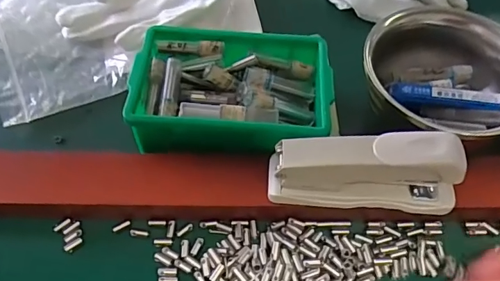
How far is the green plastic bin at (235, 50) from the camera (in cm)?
35.0
